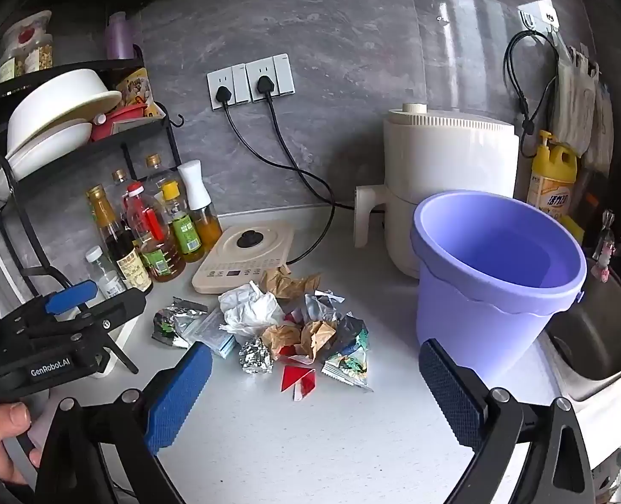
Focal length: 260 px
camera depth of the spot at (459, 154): 27 centimeters
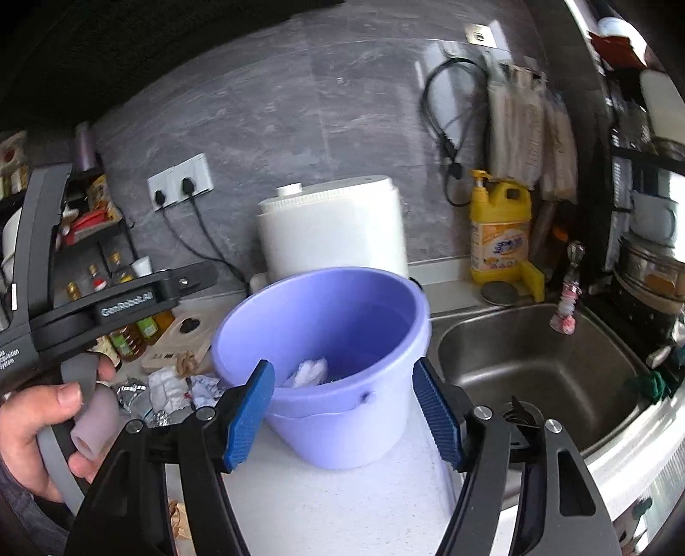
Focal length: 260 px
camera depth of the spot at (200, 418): 7 centimeters
